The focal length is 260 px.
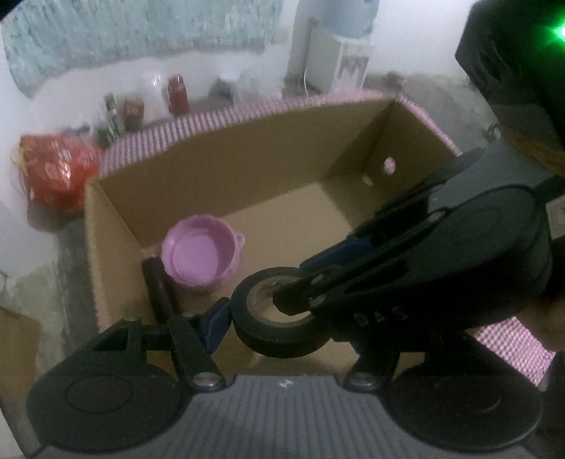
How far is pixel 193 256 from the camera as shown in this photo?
0.22 m

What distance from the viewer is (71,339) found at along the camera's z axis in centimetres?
54.5

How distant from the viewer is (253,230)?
0.886ft

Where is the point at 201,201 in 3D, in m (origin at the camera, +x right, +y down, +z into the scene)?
(-0.077, -0.036, 0.234)

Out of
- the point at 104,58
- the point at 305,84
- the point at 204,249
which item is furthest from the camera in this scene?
the point at 305,84

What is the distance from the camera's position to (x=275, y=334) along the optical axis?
0.374ft

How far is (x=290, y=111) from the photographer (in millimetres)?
198

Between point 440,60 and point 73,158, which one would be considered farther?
point 440,60

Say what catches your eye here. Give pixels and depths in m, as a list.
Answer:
- cardboard box (226, 170): 0.219 m

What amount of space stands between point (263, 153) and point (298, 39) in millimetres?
1268

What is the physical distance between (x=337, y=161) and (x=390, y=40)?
5.330 feet

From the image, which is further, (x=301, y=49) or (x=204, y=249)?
(x=301, y=49)

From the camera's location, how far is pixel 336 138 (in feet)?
0.83

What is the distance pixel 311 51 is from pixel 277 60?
7.37 inches

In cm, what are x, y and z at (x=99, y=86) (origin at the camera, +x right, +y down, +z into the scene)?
(-78.1, -64.5, 76.5)

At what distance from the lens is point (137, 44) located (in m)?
0.72

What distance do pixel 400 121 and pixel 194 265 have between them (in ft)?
0.85

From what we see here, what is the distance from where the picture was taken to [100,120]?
2.706ft
